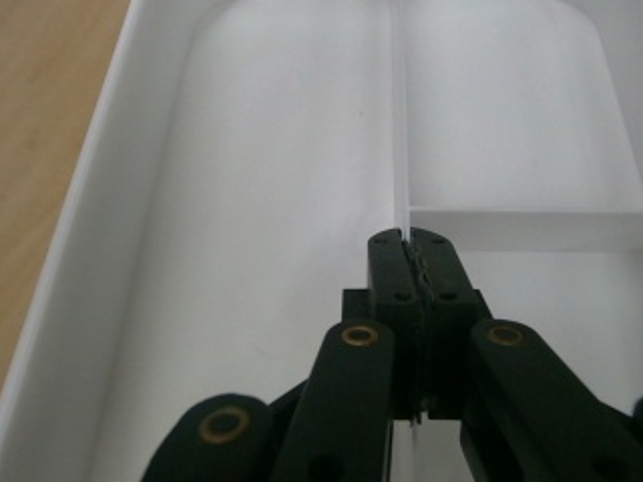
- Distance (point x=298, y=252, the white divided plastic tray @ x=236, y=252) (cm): 2.7
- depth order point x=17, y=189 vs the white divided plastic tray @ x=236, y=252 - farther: point x=17, y=189
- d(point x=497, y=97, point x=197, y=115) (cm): 14.8
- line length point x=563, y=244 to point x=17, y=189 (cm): 28.3
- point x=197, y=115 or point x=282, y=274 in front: point x=282, y=274
